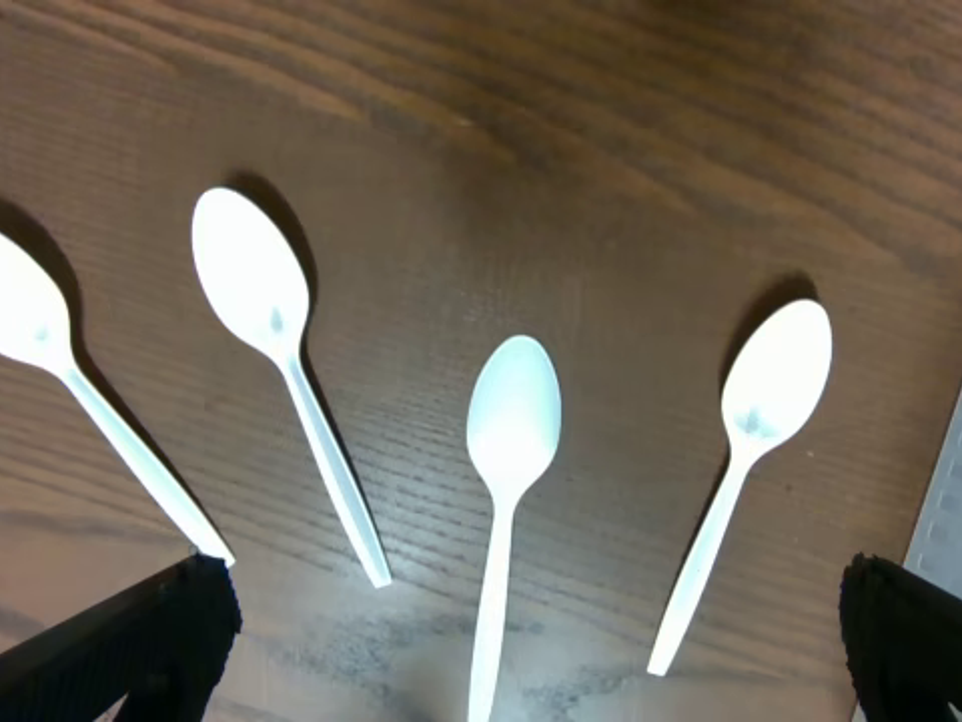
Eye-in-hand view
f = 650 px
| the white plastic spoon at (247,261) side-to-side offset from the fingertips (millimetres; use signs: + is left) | +105 |
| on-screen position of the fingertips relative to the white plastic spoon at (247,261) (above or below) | below |
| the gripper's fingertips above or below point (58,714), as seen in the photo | above |
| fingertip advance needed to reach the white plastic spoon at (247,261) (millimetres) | 164 |
